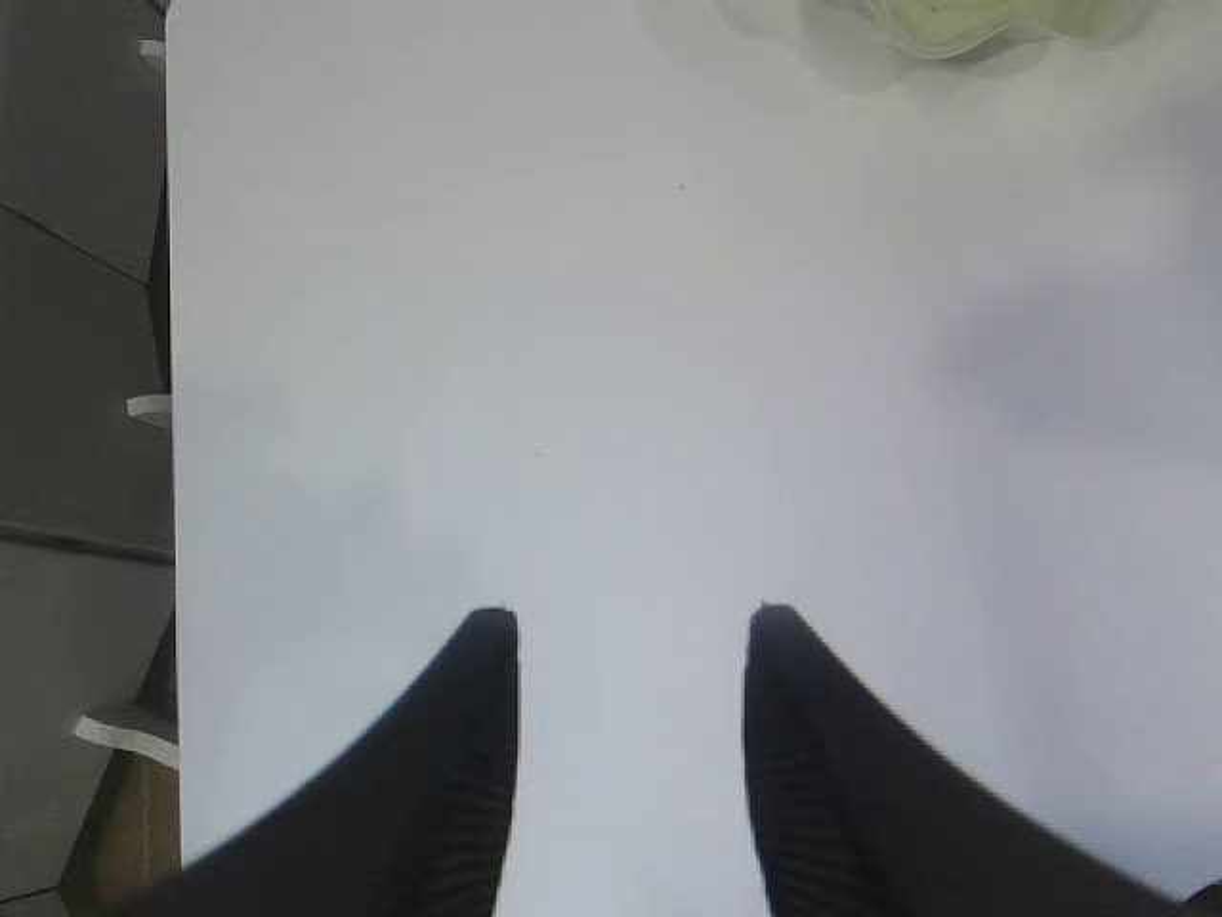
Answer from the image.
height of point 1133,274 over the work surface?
0 millimetres.
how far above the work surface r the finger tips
310 millimetres.
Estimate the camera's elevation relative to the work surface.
432 millimetres.
